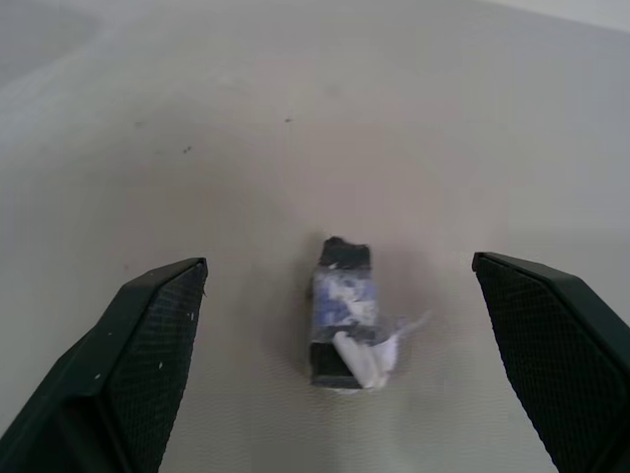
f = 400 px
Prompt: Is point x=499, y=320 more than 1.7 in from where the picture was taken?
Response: Yes

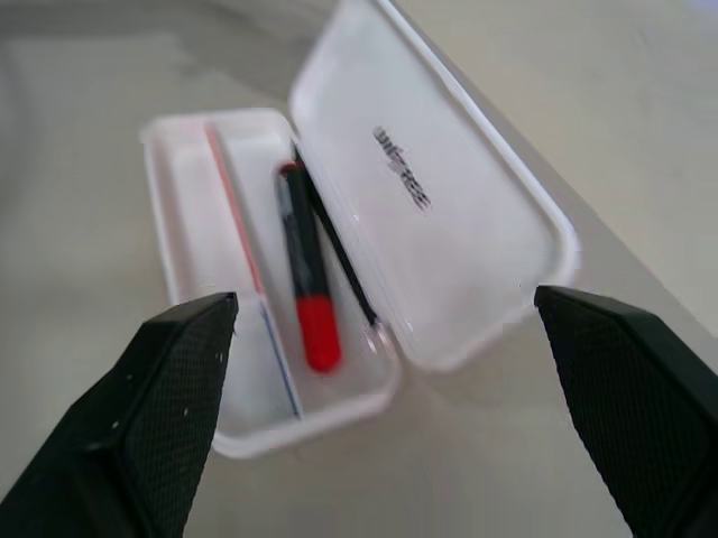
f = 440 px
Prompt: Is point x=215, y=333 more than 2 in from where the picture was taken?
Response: Yes

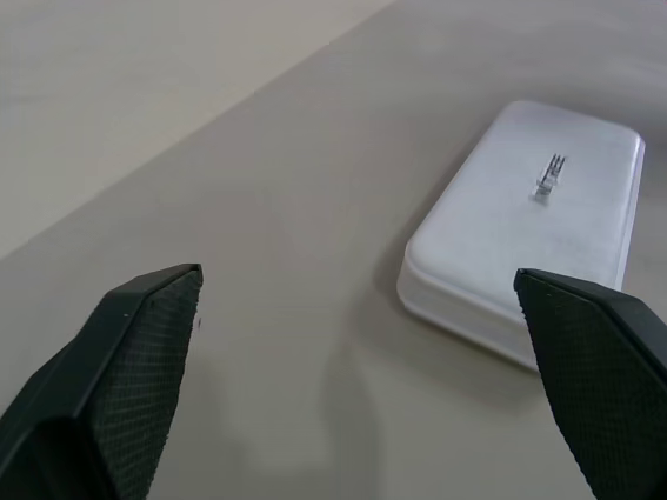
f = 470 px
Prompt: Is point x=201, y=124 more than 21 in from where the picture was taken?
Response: No

